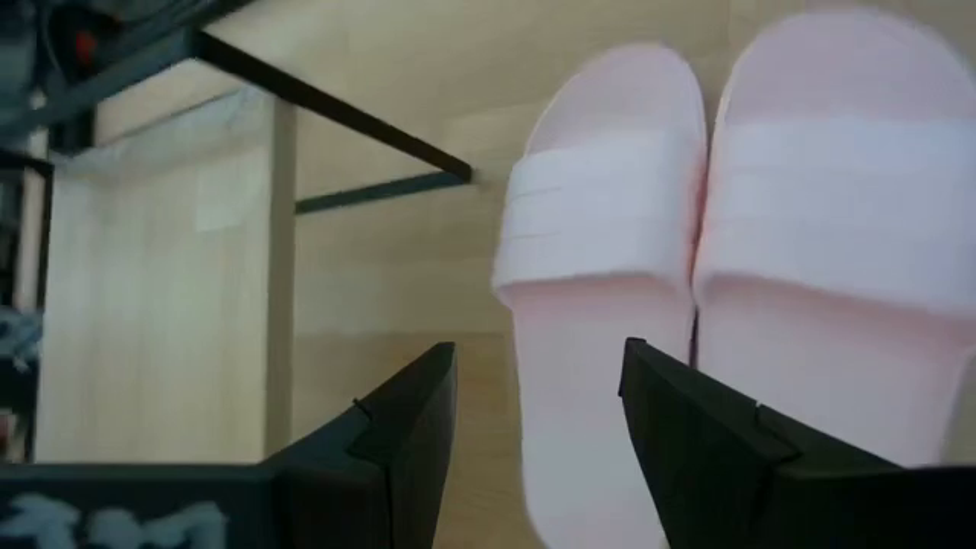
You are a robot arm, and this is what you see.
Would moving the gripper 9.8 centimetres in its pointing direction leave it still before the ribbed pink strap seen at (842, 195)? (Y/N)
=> N
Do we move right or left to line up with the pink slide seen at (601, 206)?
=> right
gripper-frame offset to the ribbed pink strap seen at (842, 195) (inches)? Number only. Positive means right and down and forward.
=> [4.4, -0.9, 2.9]
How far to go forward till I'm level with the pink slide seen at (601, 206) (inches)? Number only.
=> 4.4
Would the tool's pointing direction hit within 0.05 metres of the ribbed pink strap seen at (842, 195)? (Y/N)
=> N
